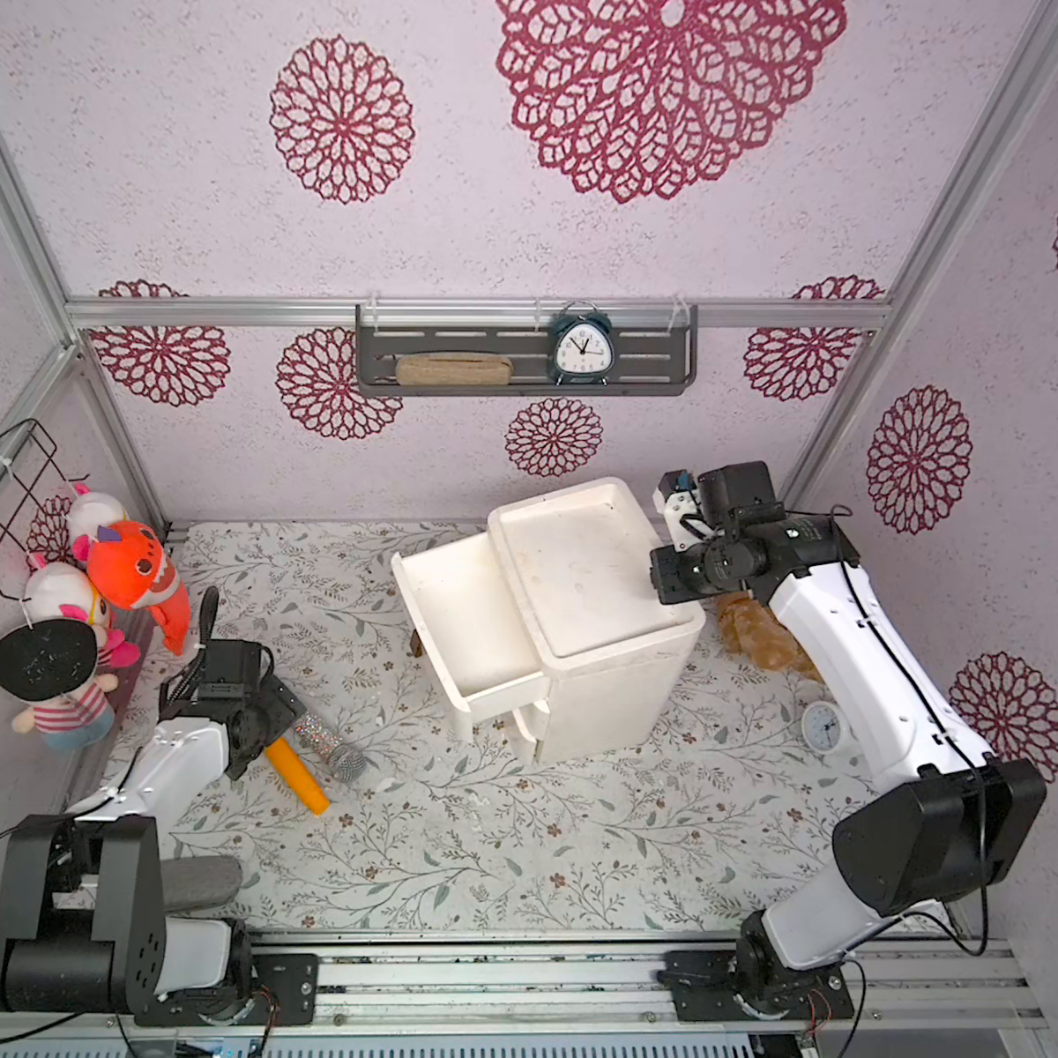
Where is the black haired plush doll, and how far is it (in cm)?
(48, 663), 77.7 cm
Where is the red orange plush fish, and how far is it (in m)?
(130, 568), 0.911 m
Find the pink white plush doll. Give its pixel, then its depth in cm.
(65, 592), 87.4 cm
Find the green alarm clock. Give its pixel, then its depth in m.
(583, 346), 0.915 m
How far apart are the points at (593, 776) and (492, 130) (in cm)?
84.2
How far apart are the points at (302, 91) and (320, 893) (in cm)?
96.2
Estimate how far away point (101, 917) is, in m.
0.429
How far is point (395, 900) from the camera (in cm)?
82.1
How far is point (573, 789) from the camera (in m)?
0.914
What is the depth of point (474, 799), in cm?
90.3
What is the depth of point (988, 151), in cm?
78.2
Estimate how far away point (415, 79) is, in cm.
75.1
